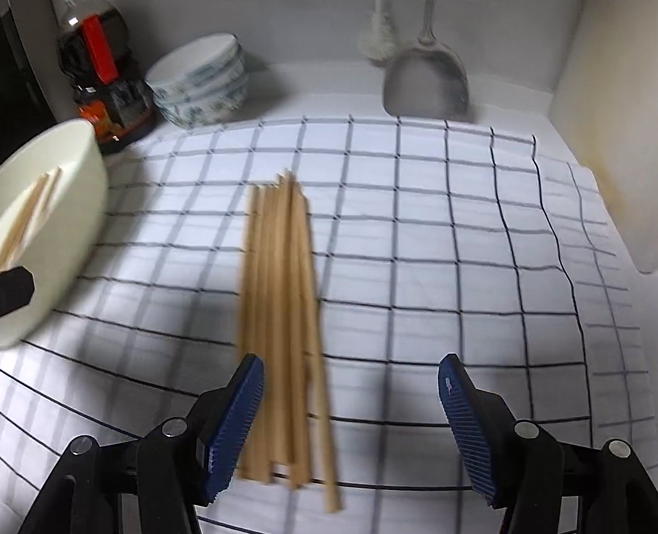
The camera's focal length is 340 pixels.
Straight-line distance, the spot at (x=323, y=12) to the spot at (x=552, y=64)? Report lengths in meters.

0.302 meters

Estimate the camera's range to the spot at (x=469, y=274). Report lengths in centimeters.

23.1 centimeters

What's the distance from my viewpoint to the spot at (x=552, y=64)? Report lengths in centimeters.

31.7 centimeters

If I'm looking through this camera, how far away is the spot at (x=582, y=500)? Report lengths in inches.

2.0 inches

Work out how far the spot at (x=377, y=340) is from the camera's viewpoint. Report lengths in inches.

8.3 inches

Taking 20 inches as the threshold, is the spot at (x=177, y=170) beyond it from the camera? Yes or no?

no

